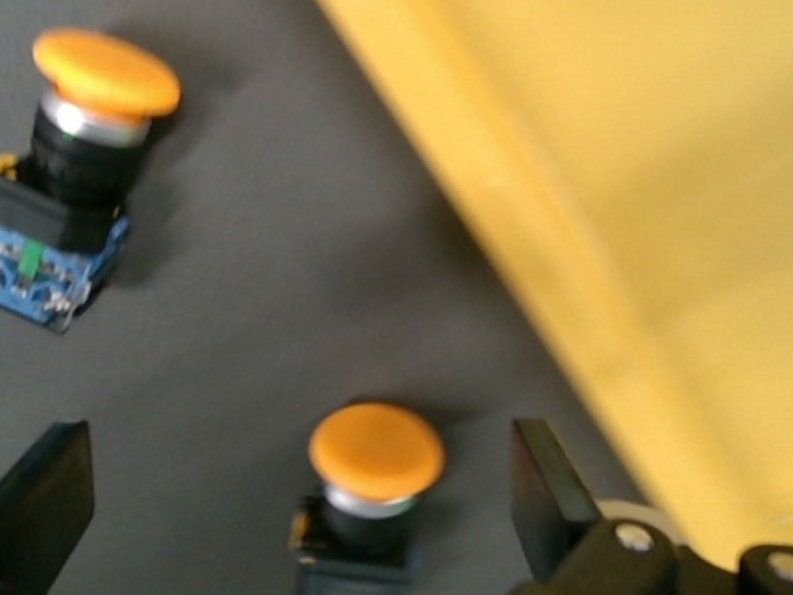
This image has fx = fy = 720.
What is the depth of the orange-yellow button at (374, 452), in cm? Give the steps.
Real span ≈ 4.2 cm
Endpoints: (309, 452), (442, 452)
Span in the image = 442 - 309 = 133 px
Distance from the camera = focal length * real span / span in the image = 720 * 4.2 / 133 = 22.7 cm
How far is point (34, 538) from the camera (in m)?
0.125
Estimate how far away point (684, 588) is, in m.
0.098
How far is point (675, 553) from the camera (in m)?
0.102
